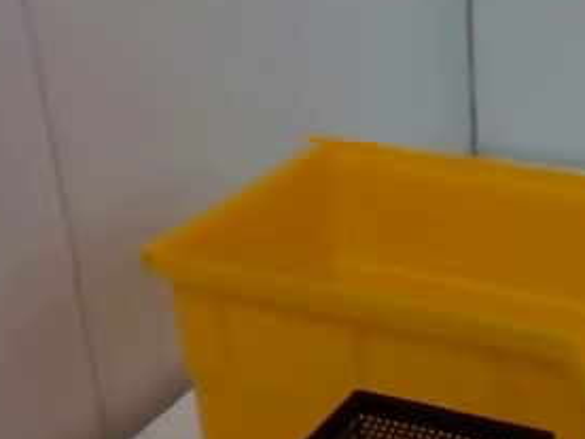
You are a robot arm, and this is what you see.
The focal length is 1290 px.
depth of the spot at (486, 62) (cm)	88.3
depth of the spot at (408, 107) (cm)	82.2
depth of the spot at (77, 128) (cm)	57.0
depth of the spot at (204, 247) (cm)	53.1
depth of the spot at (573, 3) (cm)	83.7
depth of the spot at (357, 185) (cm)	59.7
